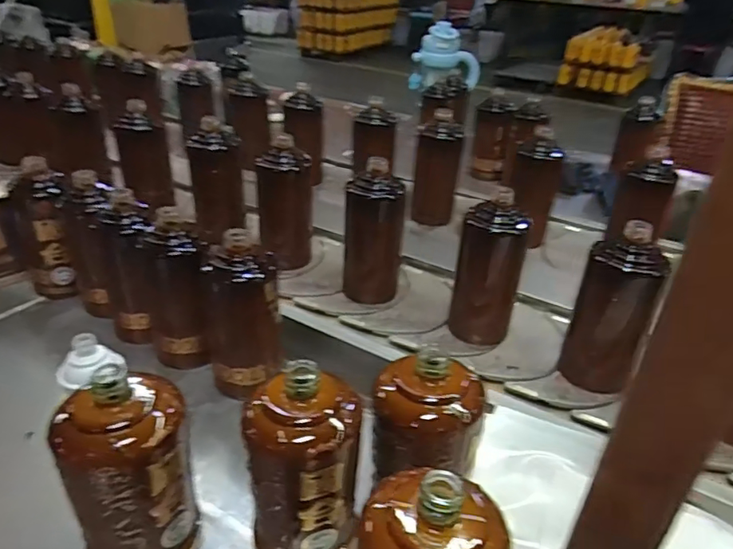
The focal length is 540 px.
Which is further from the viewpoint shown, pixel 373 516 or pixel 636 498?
pixel 373 516

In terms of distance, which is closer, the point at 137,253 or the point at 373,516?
the point at 373,516

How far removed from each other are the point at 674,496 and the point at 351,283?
0.529 meters

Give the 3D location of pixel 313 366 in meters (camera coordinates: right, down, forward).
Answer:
(-0.040, 0.068, 0.401)

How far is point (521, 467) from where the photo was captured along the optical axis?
515mm

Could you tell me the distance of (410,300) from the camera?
0.753 metres

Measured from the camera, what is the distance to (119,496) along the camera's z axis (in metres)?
0.380

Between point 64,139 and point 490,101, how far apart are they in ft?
2.704

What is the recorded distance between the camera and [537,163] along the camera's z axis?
83.9 cm

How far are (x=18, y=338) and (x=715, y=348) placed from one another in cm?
73.5

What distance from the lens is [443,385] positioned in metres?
0.429

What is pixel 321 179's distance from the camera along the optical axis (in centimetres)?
109.4

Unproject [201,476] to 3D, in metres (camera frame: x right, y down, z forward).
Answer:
(-0.162, 0.199, 0.532)

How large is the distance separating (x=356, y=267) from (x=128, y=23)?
4.822 feet

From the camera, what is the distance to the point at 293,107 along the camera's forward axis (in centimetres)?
102.8

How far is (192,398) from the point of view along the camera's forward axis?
626 mm

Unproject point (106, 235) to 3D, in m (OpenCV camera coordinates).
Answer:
(-0.308, -0.046, 0.644)

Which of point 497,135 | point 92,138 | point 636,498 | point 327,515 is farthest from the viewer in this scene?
point 497,135

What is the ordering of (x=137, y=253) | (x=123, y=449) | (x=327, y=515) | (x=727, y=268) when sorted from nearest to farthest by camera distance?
(x=727, y=268)
(x=123, y=449)
(x=327, y=515)
(x=137, y=253)

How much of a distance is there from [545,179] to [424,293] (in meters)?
0.275

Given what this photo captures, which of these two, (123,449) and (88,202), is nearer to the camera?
(123,449)

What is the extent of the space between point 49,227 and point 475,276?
56.0 cm

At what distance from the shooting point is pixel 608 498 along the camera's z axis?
0.891ft
